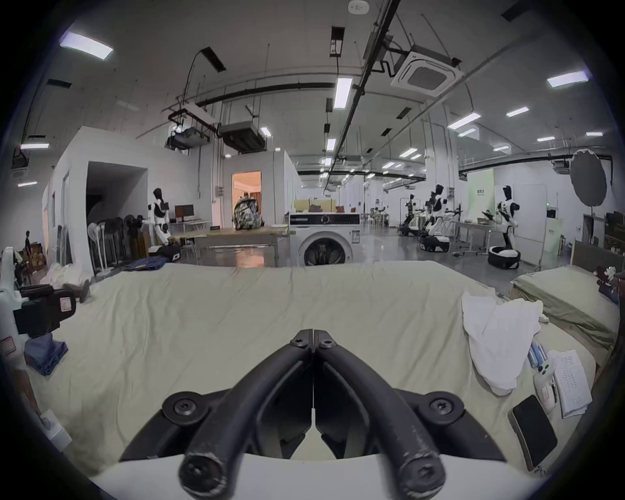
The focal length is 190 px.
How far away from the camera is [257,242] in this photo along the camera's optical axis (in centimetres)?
136.7

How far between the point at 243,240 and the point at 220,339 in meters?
1.02

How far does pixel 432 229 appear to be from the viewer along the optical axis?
3682mm

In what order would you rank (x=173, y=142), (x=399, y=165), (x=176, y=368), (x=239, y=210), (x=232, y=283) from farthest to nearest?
(x=399, y=165)
(x=173, y=142)
(x=239, y=210)
(x=232, y=283)
(x=176, y=368)

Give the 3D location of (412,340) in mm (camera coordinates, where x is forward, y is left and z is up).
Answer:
(370, -240, -217)

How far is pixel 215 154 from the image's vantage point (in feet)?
17.49

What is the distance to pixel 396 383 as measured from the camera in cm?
26.1

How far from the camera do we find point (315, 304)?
0.57m

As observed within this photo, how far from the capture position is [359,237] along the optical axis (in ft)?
4.94

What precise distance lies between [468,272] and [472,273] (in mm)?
78

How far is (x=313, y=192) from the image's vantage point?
25.345ft

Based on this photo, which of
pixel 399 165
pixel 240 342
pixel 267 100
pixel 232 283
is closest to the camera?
pixel 240 342

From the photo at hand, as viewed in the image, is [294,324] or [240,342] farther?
[294,324]

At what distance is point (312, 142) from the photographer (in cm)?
735.8

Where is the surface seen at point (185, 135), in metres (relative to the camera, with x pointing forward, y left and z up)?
(3.954, 3.783, 3.409)

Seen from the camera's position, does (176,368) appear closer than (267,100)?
Yes

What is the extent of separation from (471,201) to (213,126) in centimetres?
793.8

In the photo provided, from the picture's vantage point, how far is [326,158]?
750.7 cm

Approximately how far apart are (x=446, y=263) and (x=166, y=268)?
152.84 inches

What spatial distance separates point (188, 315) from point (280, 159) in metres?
6.51

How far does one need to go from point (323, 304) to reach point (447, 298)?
1.459 feet

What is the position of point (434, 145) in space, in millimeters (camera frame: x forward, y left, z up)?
(4932, -4308, 3690)

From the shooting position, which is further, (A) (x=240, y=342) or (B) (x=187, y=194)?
(B) (x=187, y=194)
